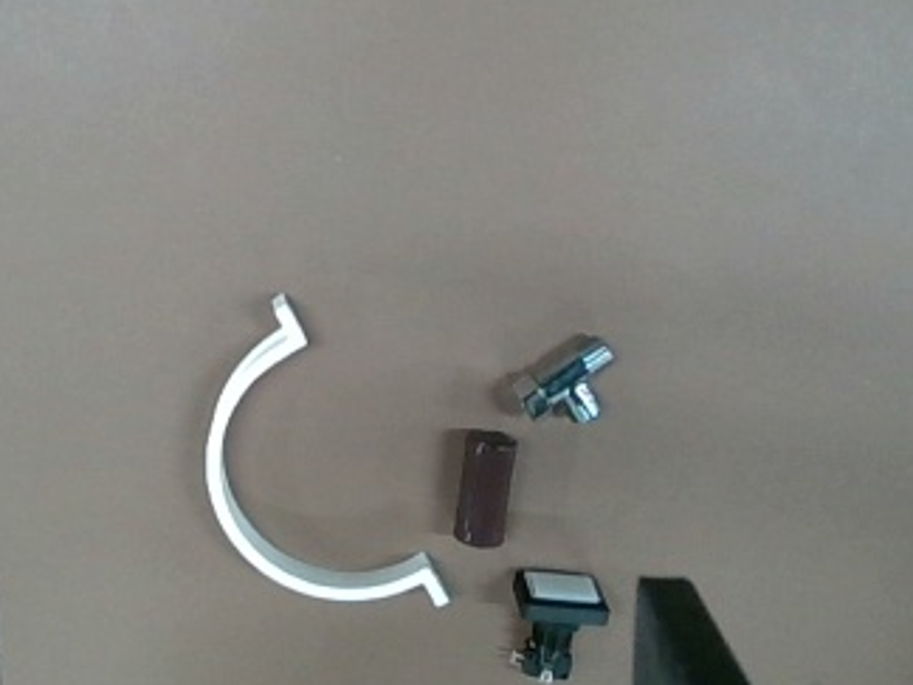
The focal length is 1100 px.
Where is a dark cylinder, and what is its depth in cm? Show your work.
Position in the image: (491, 452)
Opposite edges: (478, 546), (492, 431)
Size in pixels = √((492 - 478)² + (546 - 431)²) = 116 px
True size ≈ 6.6 cm
Distance = focal length · true size / size in pixels = 1100 · 6.6 / 116 = 62.6 cm
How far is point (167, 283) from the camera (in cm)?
61.0
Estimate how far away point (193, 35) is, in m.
0.59
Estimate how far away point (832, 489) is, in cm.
65.7
